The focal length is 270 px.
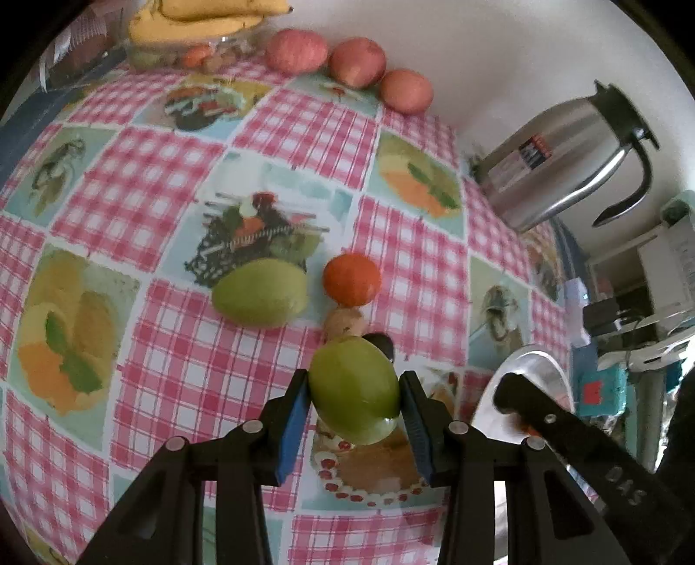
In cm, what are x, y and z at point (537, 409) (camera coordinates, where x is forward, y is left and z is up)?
(10.7, -9.6, -5.4)

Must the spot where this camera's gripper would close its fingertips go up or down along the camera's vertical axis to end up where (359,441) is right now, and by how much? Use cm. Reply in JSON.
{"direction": "down", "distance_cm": 2.4}

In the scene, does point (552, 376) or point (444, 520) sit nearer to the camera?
point (444, 520)

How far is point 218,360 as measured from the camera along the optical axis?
0.141 meters

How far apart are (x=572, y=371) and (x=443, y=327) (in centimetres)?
30.4

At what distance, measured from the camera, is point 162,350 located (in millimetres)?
127

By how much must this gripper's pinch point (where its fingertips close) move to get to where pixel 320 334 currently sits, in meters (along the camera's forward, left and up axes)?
(0.040, 0.020, 0.017)

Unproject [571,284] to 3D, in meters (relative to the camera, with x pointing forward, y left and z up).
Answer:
(0.349, -0.382, 0.037)

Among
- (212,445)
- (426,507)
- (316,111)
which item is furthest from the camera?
(316,111)

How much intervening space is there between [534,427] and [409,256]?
0.527 ft

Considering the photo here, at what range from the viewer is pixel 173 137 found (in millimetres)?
157

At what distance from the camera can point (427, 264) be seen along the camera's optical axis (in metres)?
0.224

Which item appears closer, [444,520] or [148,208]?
[148,208]

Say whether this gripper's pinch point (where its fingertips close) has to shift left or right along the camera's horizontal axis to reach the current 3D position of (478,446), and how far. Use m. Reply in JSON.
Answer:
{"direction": "right", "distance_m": 0.037}

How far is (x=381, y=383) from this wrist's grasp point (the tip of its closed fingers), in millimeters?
33

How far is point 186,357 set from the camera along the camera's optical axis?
13.3 centimetres

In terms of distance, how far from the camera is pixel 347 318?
0.519 feet

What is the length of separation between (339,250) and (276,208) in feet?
0.186

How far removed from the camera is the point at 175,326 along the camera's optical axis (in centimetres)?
13.4

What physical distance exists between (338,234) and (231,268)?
0.269 feet

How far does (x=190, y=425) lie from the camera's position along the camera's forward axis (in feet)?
0.403

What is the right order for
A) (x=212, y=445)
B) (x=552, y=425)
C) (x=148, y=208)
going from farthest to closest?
(x=148, y=208)
(x=552, y=425)
(x=212, y=445)

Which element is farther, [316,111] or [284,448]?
[316,111]

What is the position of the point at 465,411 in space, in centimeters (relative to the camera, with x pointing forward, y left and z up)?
(20.2, -9.7, -9.0)

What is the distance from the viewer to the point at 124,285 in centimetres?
12.4

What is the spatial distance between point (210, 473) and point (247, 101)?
296 millimetres

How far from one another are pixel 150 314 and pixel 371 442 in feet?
0.473
